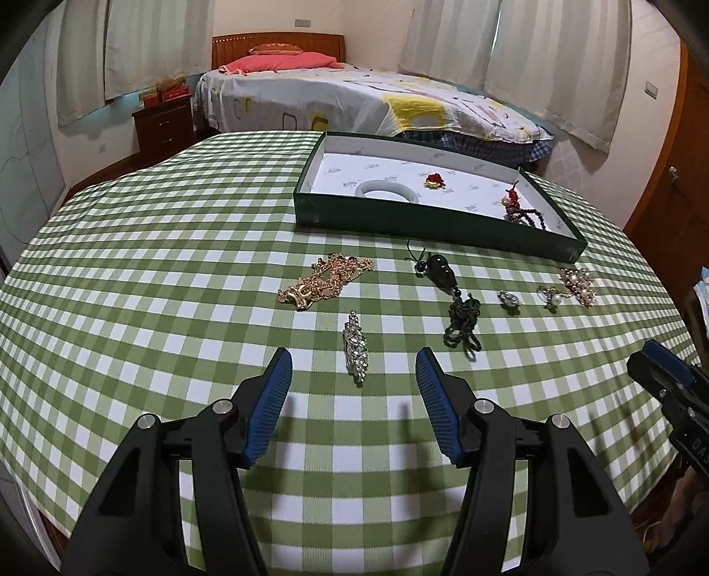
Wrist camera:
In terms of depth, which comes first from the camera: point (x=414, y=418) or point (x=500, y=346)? point (x=414, y=418)
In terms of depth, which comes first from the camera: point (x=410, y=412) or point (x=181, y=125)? point (x=410, y=412)
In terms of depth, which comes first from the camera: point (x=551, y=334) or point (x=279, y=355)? point (x=279, y=355)
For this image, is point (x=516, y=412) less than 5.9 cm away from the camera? No
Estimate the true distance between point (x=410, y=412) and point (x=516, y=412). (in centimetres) 7.2
